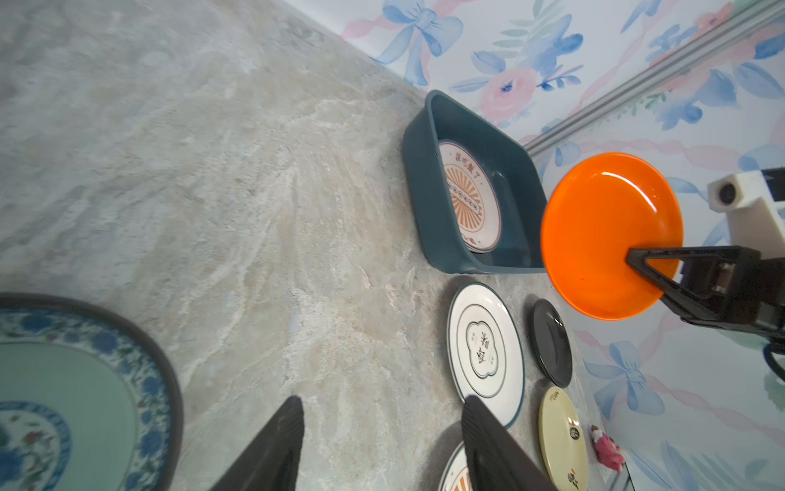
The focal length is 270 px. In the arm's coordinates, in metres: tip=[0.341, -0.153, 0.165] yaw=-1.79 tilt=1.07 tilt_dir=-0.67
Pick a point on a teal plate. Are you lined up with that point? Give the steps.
Teal plate: at (63, 383)
Going straight down, the gripper lands at: (258, 397)
Error right in the picture: about -0.103 m
Error up in the picture: about 0.008 m
Picture right, in the arm's axes = (cos(yaw), sin(yaw)) = (cos(-1.79), sin(-1.79)) = (-0.217, -0.976)
Picture up, in the arm's axes = (-sin(yaw), cos(yaw)) = (0.976, -0.217)
Move = error right * picture right + error up * picture up = -0.103 * (-0.217, -0.976) + 0.008 * (0.976, -0.217) = (0.030, 0.099) m
Target = tip + move = (0.341, -0.153) + (0.030, 0.099) = (0.371, -0.054) m
Length of the move = sqrt(0.030^2 + 0.099^2) = 0.103 m
Lined up (within 0.02 m)? 0.103 >= 0.02, so no
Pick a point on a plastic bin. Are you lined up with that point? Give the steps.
Plastic bin: at (418, 183)
Going straight down, the gripper lands at: (258, 397)
Error right in the picture: about 0.149 m
Error up in the picture: about 0.236 m
Picture right, in the arm's axes = (cos(yaw), sin(yaw)) = (cos(-1.79), sin(-1.79)) = (-0.217, -0.976)
Picture up, in the arm's axes = (-sin(yaw), cos(yaw)) = (0.976, -0.217)
Move = error right * picture right + error up * picture up = 0.149 * (-0.217, -0.976) + 0.236 * (0.976, -0.217) = (0.198, -0.197) m
Target = tip + move = (0.341, -0.153) + (0.198, -0.197) = (0.539, -0.350) m
Length of the move = sqrt(0.198^2 + (-0.197)^2) = 0.279 m
Lined up (within 0.02 m)? 0.279 >= 0.02, so no
